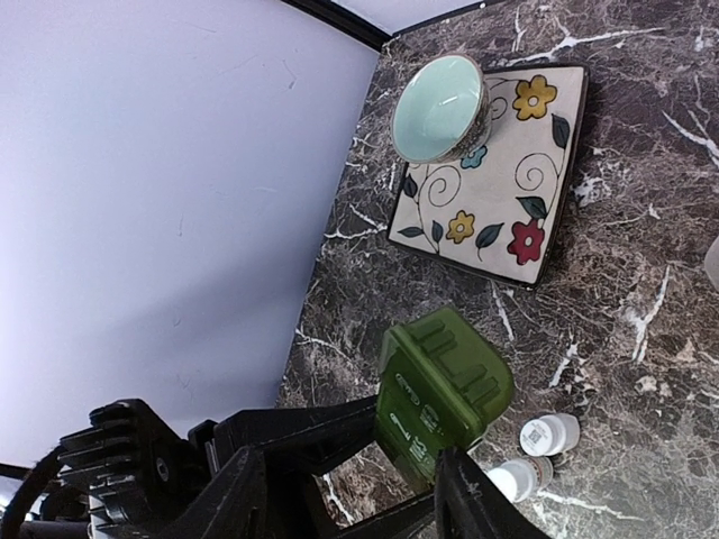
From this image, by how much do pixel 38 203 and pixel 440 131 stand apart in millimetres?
537

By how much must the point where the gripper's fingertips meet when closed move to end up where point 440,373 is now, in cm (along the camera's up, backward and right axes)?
(2.6, 0.0, 2.3)

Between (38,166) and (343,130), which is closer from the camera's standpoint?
(38,166)

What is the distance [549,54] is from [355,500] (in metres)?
0.547

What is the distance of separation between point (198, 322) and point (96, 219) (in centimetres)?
22.7

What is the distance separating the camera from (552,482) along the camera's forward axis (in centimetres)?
24.1

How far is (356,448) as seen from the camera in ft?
0.569

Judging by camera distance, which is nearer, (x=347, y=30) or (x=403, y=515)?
(x=403, y=515)

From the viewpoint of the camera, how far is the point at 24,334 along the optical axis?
433mm

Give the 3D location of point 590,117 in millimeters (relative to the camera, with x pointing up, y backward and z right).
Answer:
(133, -271, 209)

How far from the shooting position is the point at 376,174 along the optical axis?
518 millimetres

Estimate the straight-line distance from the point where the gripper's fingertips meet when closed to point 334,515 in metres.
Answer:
0.442

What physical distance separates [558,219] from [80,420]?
2.319 ft

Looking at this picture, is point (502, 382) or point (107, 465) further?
point (502, 382)

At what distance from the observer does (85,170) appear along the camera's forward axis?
1.464 ft

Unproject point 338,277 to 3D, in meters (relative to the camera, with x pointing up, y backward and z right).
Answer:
(-0.010, -0.546, -0.015)

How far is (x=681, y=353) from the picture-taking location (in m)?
0.187

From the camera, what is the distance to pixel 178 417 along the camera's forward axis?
23.01 inches

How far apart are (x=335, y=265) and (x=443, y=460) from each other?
1.557 ft

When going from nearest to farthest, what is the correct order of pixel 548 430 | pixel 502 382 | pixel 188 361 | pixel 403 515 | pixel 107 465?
pixel 107 465 → pixel 502 382 → pixel 403 515 → pixel 548 430 → pixel 188 361

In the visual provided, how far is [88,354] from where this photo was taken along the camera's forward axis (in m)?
0.493

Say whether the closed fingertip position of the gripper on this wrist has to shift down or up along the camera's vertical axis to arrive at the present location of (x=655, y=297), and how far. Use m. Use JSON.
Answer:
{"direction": "up", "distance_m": 0.033}

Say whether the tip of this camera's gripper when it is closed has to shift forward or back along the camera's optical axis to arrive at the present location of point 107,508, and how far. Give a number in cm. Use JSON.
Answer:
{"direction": "back", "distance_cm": 3.0}

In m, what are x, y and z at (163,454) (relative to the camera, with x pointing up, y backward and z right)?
(-0.051, -0.090, -0.052)

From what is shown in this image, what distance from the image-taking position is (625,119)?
24.3cm

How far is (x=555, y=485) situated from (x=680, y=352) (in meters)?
0.137

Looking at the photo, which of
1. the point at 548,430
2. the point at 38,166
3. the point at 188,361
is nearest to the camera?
the point at 548,430
